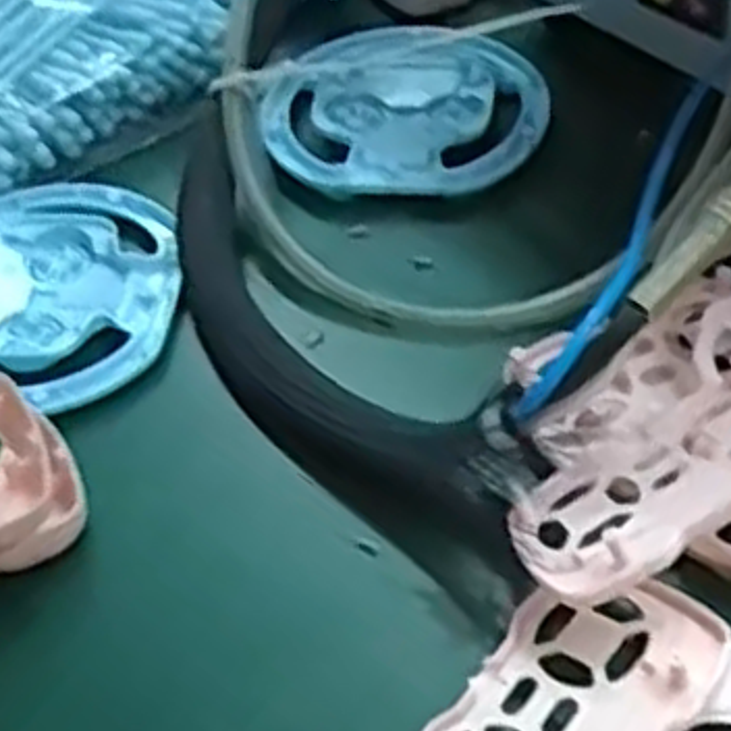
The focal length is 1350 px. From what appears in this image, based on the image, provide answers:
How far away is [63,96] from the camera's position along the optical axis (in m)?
0.516

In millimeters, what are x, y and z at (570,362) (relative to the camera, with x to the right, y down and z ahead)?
(55, -1, 363)

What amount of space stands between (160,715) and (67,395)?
11.9cm

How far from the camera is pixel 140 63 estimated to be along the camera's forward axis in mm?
514

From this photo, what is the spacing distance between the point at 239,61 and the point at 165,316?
103 mm

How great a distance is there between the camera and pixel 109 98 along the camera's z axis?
1.697ft

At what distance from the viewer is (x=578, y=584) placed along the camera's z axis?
341mm

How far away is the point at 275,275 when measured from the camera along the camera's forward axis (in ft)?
1.552

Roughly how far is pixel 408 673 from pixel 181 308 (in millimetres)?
160

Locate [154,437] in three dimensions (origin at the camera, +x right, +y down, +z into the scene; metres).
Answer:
(-0.066, 0.022, 0.424)

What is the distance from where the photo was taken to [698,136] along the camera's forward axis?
1.349 feet

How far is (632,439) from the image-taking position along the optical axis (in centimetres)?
38.3

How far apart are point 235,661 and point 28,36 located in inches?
10.70

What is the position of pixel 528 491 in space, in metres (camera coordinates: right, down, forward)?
(0.046, 0.035, 0.379)

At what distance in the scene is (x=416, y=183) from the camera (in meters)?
0.485

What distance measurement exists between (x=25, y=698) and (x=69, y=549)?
4.6cm

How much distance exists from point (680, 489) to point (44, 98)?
0.291 meters

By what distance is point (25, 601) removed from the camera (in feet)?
1.286
